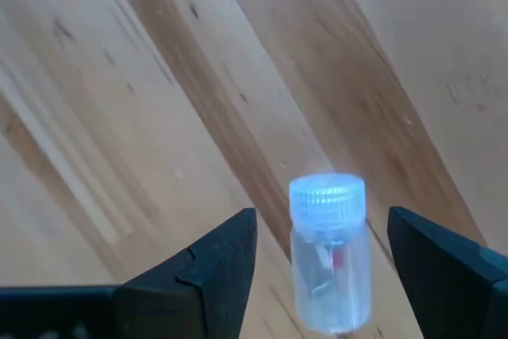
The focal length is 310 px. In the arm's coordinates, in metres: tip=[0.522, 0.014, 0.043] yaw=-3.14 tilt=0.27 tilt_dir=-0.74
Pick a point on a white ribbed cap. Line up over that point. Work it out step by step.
White ribbed cap: pixel (327, 200)
Spot straight below the gripper: (329, 209)
Error right in the image ≈ -0.001 m
Error up in the image ≈ 0.003 m
Image right, in the arm's axes = (cos(yaw), sin(yaw)) = (cos(-3.14), sin(-3.14)) = (-1.000, -0.002)
Image up, in the arm's axes = (-sin(yaw), cos(yaw)) = (0.002, -1.000)
Move = error right × image right + error up × image up = -0.001 × (-1.000, -0.002) + 0.003 × (0.002, -1.000) = (0.001, -0.003) m
Target = tip + move = (0.522, 0.014) + (0.001, -0.003) = (0.523, 0.011) m
Length of the move = √(0.001² + (-0.003)²) = 0.003 m
Lined up before moving (within 0.02 m)? 0.003 < 0.02, so yes
